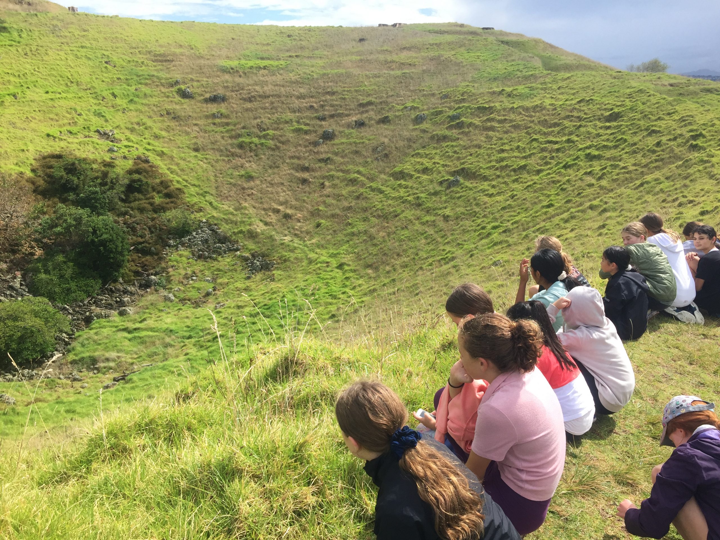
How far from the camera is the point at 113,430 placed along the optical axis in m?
4.03

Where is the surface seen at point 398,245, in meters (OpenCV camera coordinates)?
(2.15, -1.37, 22.66)

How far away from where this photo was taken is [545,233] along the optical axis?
18.7 meters

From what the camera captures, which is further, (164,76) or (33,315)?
(164,76)

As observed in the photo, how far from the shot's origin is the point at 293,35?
58.8 m

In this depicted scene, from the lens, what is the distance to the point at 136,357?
15195 millimetres

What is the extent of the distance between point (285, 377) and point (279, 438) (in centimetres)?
211

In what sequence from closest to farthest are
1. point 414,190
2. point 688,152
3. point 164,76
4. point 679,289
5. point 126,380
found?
point 679,289, point 126,380, point 688,152, point 414,190, point 164,76

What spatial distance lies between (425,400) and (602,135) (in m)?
27.0

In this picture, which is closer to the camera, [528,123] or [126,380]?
[126,380]

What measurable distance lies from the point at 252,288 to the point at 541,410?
19.4 metres

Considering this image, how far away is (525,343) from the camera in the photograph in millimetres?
2406

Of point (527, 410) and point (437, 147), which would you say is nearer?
point (527, 410)

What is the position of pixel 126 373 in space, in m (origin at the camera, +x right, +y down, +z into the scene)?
(-8.20, 3.64, 14.11)

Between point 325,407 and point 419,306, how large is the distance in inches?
463

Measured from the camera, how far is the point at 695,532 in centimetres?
233

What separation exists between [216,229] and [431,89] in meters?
25.0

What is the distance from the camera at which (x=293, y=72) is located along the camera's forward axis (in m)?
44.1

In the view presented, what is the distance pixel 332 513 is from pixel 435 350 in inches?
121

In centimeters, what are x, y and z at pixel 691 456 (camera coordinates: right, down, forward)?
(188, 106, 227)

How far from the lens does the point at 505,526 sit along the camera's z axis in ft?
6.57

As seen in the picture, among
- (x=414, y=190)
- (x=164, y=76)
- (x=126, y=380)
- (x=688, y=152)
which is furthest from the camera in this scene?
(x=164, y=76)

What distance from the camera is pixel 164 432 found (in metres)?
4.00
